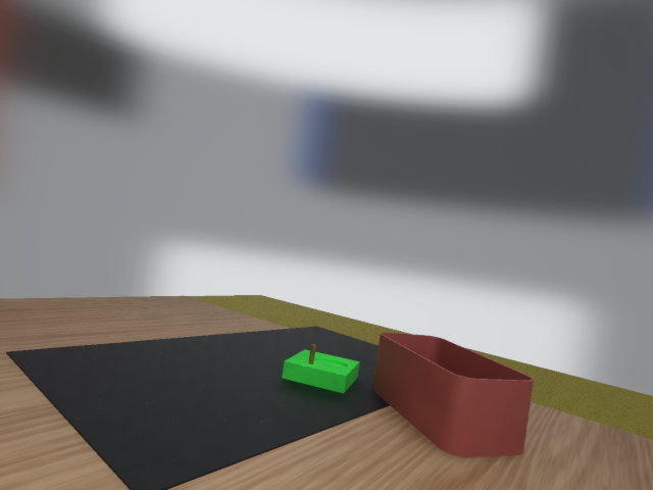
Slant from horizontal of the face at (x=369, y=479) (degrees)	0
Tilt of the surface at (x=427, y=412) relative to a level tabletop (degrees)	90
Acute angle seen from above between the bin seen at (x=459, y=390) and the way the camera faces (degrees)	19
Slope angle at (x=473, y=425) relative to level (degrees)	90
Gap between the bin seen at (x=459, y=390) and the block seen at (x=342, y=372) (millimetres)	33
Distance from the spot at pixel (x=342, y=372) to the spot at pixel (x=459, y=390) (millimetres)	207
